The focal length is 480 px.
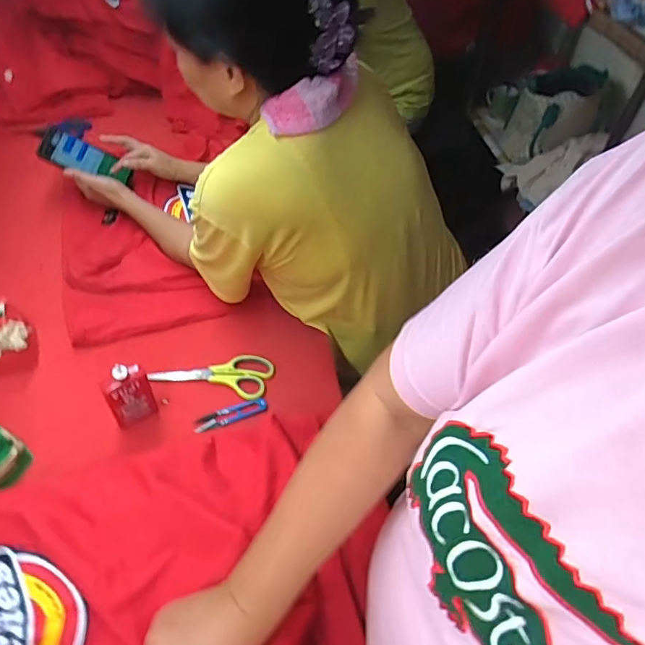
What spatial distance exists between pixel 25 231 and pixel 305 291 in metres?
0.612

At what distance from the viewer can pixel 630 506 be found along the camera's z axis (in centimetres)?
19.8

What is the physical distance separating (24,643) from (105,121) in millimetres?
1085

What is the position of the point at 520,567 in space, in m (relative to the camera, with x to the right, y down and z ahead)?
(0.093, 0.116, 0.233)

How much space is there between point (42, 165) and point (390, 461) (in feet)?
3.134

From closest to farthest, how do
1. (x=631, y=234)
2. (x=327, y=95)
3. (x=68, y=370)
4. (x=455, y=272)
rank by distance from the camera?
(x=631, y=234) < (x=327, y=95) < (x=68, y=370) < (x=455, y=272)

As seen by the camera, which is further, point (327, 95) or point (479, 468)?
point (327, 95)

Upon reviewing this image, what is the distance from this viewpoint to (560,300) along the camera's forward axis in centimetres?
24.2

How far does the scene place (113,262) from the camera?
0.828m

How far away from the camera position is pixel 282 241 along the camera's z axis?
62.8cm

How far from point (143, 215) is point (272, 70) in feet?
1.397

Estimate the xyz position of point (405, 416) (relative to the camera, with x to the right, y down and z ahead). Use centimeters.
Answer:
(7.0, 8.0, 41.4)

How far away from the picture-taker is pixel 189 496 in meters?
0.551

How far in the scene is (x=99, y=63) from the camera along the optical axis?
1.160 meters

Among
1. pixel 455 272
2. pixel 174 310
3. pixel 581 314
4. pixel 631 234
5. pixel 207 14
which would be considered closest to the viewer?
pixel 631 234

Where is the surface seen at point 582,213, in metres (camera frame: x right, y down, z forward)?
(0.127, -0.053, 0.243)

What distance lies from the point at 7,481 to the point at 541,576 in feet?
2.045

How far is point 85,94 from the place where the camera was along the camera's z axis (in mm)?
1144

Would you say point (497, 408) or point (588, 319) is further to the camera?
point (497, 408)

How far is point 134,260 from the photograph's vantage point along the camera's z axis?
84.0 centimetres

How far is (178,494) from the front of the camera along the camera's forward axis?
55.2cm

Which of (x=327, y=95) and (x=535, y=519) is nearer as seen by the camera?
(x=535, y=519)

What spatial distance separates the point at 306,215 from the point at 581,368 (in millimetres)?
431
